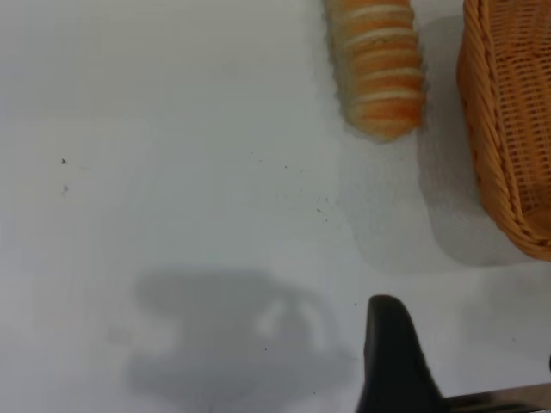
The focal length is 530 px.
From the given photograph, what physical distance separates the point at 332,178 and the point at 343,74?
0.080 m

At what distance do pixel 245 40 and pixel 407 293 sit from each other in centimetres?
23.5

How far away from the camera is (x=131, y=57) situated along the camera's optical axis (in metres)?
0.408

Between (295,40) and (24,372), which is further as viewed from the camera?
(295,40)

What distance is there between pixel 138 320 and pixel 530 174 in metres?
0.319

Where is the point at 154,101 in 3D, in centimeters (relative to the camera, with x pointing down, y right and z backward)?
(-8.6, -9.7, -40.5)

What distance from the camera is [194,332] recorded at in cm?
38.3

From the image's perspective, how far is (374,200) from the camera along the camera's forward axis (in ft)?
1.355

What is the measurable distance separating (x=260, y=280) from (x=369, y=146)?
0.137m

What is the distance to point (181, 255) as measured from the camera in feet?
1.280

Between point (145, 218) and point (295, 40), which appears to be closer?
point (145, 218)

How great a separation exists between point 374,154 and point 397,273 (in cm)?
9.5

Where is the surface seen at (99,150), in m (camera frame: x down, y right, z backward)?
(-0.047, -0.135, -0.395)

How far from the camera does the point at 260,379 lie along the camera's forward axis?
1.258ft

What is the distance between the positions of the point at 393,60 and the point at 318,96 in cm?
6.5

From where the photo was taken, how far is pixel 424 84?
0.432 metres

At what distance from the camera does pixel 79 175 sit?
39.1cm

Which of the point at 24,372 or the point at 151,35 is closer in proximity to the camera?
the point at 24,372

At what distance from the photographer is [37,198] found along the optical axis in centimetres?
38.5

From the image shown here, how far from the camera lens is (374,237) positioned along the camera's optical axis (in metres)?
0.409

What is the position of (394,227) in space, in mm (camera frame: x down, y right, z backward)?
(12, 88, -412)
